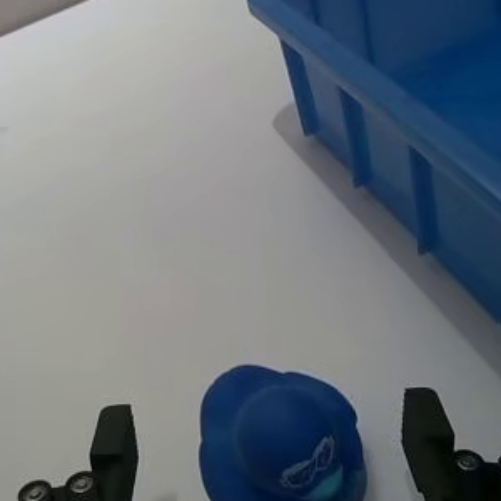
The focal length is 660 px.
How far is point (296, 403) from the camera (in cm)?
15.6
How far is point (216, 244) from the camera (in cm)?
25.3
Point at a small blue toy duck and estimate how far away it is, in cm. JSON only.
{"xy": [284, 455], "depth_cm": 15.0}
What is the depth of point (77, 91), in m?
0.367
